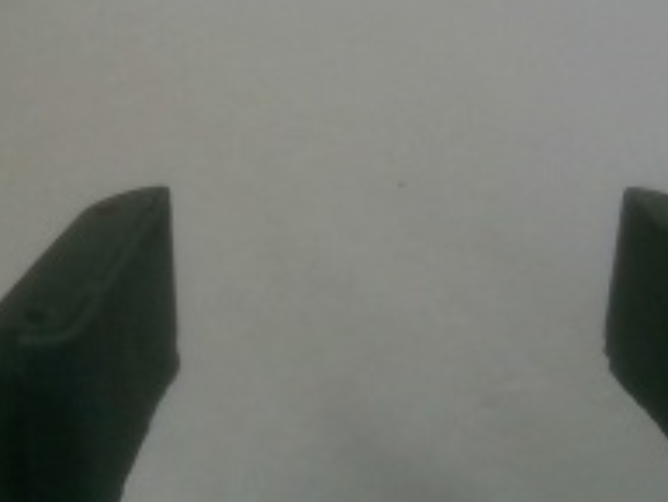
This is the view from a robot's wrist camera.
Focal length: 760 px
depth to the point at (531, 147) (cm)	21
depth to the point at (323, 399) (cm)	17
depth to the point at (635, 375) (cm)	10
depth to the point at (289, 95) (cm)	22
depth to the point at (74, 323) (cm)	7
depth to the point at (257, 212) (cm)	19
